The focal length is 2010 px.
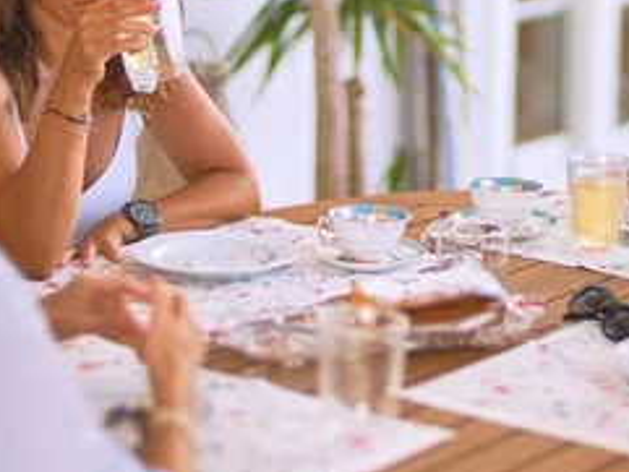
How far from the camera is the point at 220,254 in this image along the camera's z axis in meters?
2.45

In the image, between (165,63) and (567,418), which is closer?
(567,418)

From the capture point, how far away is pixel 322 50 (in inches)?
161

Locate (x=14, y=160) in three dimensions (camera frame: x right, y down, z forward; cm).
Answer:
(-39, -10, 260)

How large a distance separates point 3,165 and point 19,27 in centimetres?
24

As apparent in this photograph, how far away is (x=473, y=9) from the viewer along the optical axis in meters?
5.22

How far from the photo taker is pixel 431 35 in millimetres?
4259

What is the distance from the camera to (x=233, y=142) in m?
2.81

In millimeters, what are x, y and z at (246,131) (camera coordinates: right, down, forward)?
(-153, -235, 4536)

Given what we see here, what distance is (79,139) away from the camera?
2512 mm

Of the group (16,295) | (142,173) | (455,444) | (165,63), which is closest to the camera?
(16,295)

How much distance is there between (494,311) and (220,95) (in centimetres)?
196

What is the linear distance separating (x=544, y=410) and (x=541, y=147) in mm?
3854

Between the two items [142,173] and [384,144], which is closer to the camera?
[142,173]

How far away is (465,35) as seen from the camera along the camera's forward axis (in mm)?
5166

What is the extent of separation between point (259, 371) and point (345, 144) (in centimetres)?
233

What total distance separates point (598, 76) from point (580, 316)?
3.65 metres

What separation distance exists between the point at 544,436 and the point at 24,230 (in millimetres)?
863

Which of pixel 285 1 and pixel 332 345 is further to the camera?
pixel 285 1

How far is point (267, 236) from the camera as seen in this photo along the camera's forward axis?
2527 millimetres

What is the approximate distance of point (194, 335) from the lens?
5.85ft

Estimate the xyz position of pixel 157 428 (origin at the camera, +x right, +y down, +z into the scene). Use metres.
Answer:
(-0.13, 0.16, 1.68)

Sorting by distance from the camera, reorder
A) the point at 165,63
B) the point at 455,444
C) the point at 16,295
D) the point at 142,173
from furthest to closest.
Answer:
1. the point at 142,173
2. the point at 165,63
3. the point at 455,444
4. the point at 16,295
